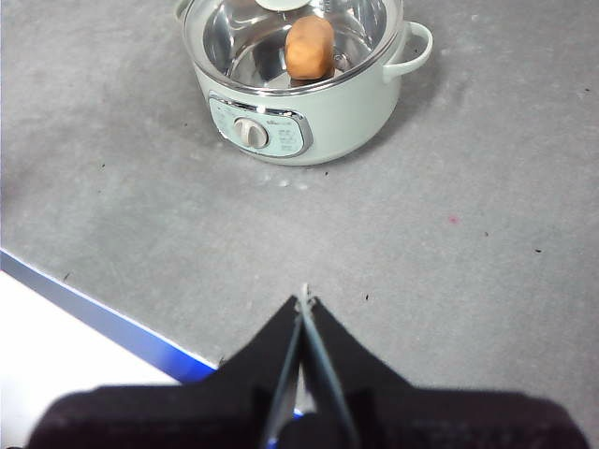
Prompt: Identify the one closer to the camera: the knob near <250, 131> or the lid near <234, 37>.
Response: the knob

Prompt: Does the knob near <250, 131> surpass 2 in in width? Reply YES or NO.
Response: NO

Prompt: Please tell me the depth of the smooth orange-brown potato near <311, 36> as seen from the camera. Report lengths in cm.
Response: 49.2 cm

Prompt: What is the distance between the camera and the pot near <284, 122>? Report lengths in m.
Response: 0.431 m

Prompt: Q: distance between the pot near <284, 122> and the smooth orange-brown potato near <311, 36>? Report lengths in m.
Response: 0.132 m

